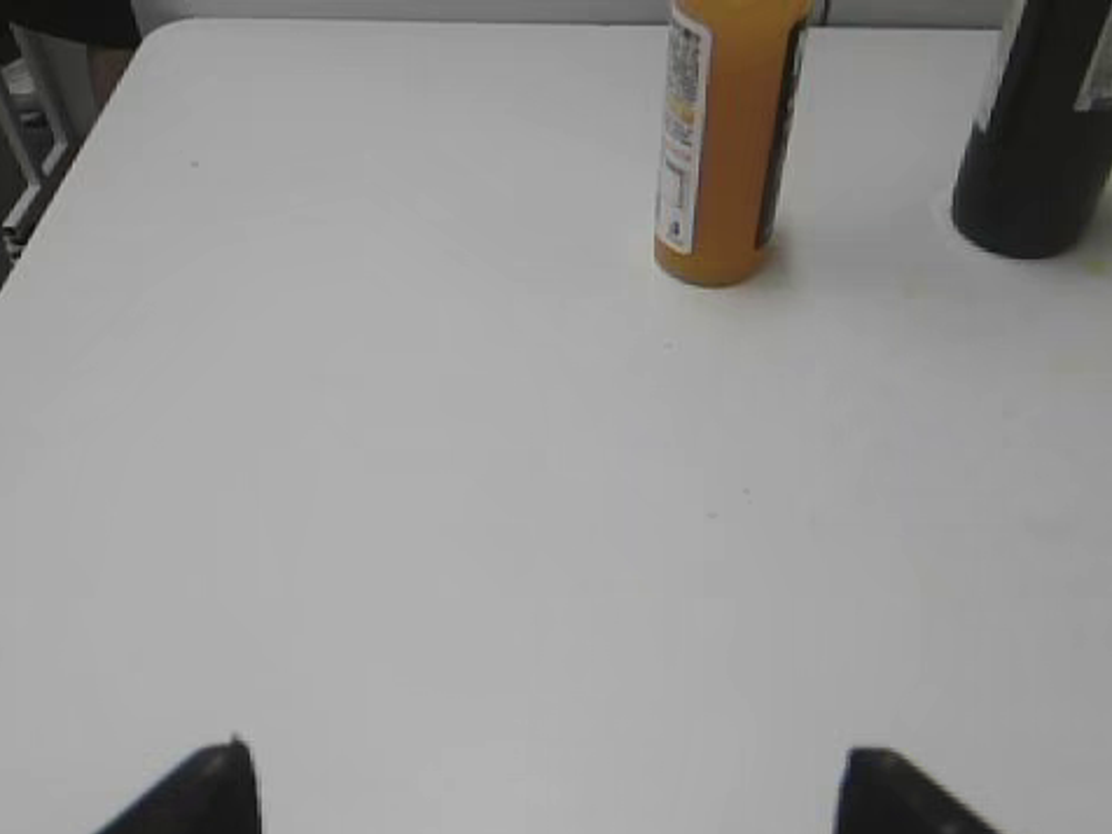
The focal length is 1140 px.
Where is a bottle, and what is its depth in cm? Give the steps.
Position in the image: (732, 47)
Edges: (665, 133), (783, 146)
Size in pixels = √((783 - 665)² + (146 - 133)²) = 119 px
True size ≈ 4.6 cm
Distance = focal length × true size / size in pixels = 1140 × 4.6 / 119 = 44.1 cm
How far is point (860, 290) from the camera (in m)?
0.488
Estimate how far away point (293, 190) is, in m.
0.541
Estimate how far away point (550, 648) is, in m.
0.377
